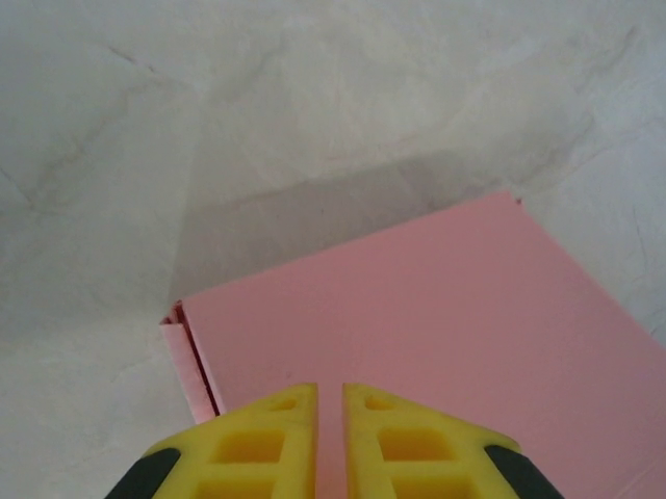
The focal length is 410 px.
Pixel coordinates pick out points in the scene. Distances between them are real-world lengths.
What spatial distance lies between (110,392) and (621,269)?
30.1 centimetres

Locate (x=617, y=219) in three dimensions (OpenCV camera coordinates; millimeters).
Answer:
(194, -21, 271)

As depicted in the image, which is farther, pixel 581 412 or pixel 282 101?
pixel 282 101

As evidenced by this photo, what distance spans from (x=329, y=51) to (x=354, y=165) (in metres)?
0.057

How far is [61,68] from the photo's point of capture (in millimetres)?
152

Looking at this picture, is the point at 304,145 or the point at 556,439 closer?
the point at 556,439

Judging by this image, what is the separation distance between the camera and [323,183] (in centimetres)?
18.9

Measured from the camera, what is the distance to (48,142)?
5.81 inches

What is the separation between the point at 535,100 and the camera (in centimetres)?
25.1

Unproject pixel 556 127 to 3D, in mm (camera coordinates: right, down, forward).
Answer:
(145, -78, 256)

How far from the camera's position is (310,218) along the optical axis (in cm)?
18.5

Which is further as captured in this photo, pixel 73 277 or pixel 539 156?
pixel 539 156

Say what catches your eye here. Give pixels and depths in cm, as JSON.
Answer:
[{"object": "pink box", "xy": [437, 333], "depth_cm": 13.6}, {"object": "narrow side strip", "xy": [193, 364], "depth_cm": 13.2}]

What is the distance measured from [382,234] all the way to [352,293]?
0.093 feet

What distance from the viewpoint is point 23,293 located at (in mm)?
140

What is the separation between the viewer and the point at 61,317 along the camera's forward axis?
0.144m

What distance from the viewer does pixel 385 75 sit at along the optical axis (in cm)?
20.9

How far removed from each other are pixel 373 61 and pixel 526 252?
0.395ft
